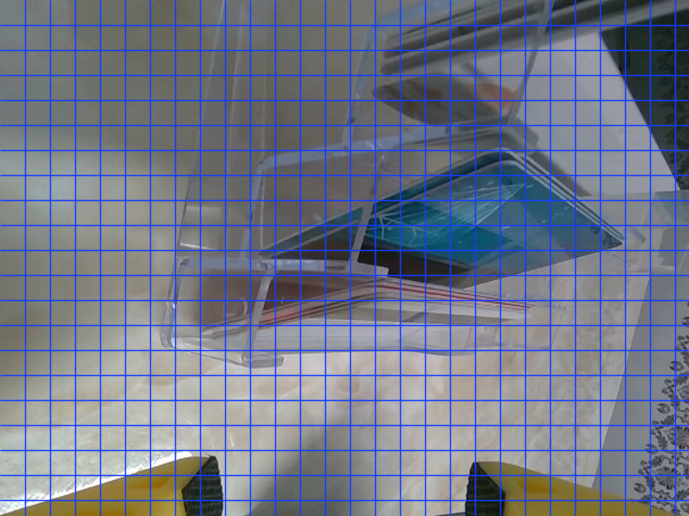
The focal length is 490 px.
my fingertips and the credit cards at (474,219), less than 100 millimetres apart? yes
